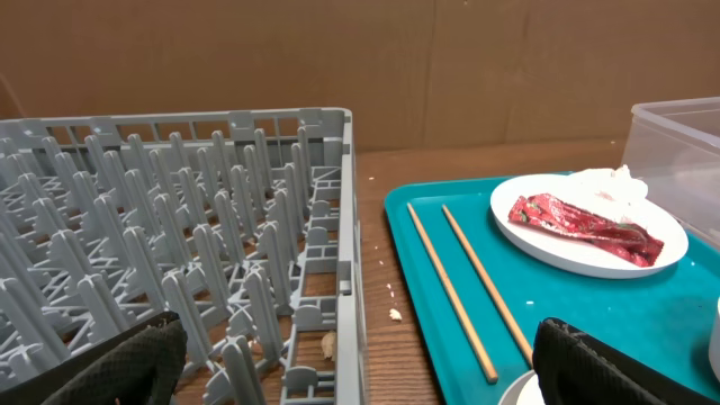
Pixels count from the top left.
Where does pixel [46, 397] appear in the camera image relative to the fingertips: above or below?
below
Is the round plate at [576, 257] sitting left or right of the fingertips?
right
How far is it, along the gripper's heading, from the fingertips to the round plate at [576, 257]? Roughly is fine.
9 in
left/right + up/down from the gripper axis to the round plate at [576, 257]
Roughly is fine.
right 8 in, then down 5 in
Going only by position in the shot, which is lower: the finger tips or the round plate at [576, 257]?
the finger tips
